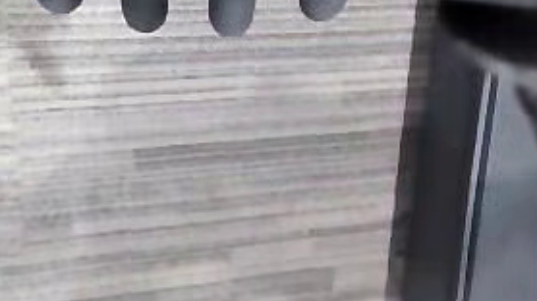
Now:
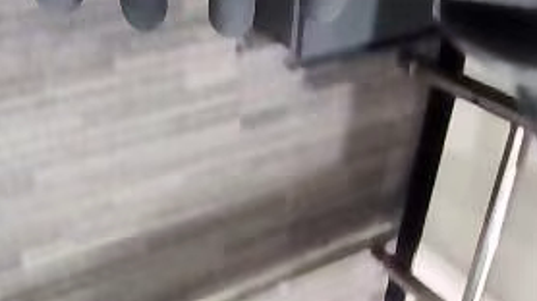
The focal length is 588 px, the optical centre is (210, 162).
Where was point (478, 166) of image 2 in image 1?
out of view
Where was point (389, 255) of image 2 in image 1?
out of view
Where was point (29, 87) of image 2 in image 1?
out of view
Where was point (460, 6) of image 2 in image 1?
on the gripper
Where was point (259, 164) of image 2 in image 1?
out of view
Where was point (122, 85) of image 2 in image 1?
out of view
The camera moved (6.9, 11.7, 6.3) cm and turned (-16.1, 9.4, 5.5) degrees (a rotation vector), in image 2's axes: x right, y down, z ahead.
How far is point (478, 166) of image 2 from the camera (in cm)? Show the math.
In image 1: out of view, so can't triangulate
Estimated depth ≈ 92.0 cm
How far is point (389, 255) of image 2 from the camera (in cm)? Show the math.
In image 1: out of view, so can't triangulate
Estimated depth ≈ 107.8 cm
